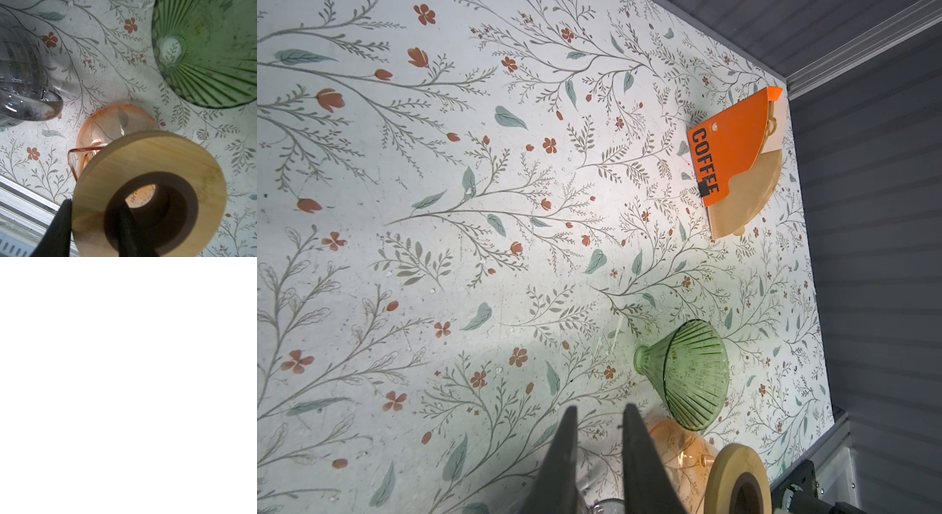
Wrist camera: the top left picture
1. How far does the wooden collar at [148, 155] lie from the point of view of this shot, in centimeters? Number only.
8.3
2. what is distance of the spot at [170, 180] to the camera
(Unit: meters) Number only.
0.090
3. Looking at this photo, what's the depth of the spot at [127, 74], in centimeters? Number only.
16.9
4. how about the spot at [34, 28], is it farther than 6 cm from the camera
yes
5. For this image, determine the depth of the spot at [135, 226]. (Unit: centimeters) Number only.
7.5
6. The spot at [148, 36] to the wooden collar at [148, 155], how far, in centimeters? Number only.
13.5
